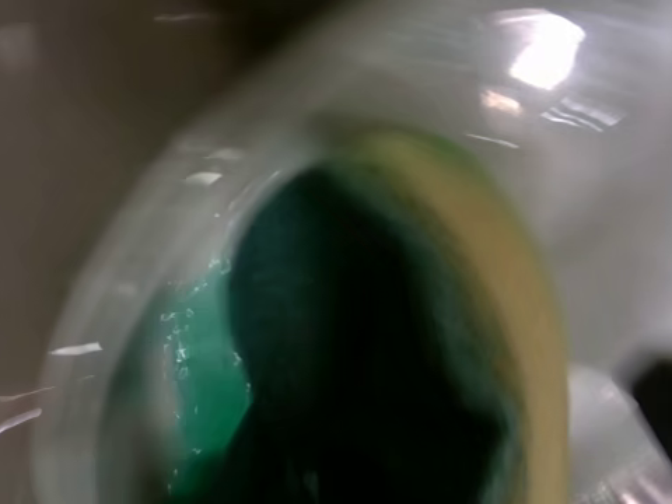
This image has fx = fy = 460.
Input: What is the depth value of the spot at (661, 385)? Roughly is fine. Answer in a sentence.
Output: It's roughly 16 centimeters from the lens.
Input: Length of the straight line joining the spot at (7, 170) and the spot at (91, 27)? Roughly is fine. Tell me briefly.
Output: Approximately 2 centimeters.
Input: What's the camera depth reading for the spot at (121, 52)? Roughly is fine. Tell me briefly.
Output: 6 centimeters from the camera.
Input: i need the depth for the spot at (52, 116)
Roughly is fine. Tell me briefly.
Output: Approximately 6 centimeters.
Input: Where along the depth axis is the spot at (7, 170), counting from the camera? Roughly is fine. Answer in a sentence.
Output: It's roughly 6 centimeters from the lens.
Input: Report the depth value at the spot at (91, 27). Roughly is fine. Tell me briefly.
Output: Close to 6 centimeters.
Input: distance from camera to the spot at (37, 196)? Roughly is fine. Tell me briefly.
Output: 6 centimeters or so.
